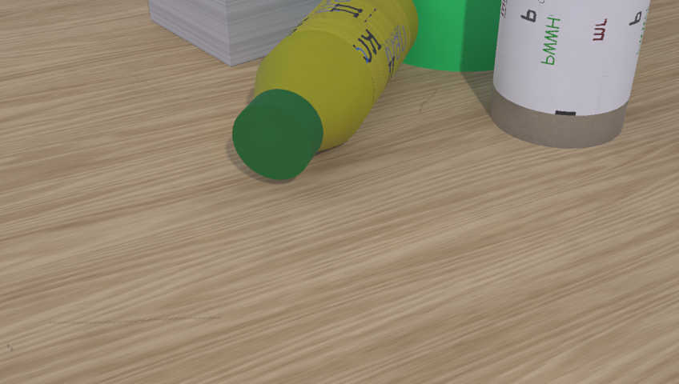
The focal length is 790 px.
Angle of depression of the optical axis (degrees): 33
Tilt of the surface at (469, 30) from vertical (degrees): 0
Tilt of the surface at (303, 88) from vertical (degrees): 59
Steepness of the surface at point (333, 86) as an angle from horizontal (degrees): 54
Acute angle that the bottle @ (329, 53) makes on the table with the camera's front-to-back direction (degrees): 18
